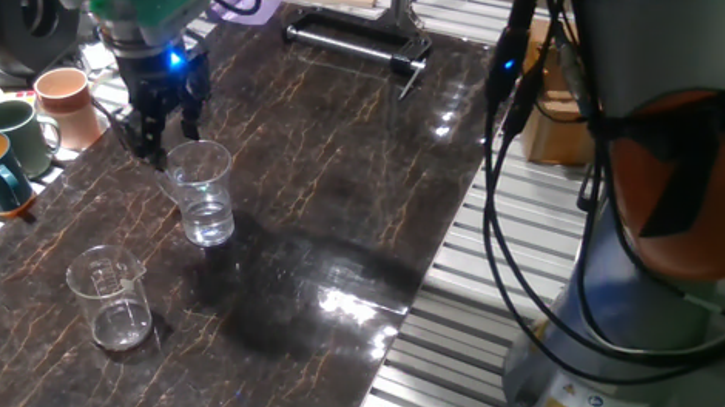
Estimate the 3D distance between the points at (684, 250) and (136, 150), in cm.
55.1
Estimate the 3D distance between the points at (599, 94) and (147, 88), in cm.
44.9
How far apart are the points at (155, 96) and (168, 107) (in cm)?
3.0
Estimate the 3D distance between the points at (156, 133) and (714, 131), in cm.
55.0
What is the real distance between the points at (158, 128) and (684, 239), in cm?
53.9
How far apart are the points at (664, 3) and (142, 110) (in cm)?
51.5
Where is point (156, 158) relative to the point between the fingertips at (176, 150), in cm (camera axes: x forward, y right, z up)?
-3.6, -1.8, -1.5
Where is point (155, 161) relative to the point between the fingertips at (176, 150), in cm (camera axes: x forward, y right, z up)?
-3.6, -2.0, -1.9
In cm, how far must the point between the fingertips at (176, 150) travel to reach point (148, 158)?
4.9
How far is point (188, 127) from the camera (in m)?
0.876
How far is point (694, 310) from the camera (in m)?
0.531
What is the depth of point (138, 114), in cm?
80.5
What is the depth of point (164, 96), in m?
0.782
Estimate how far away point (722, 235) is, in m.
0.478
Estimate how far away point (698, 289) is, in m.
0.508
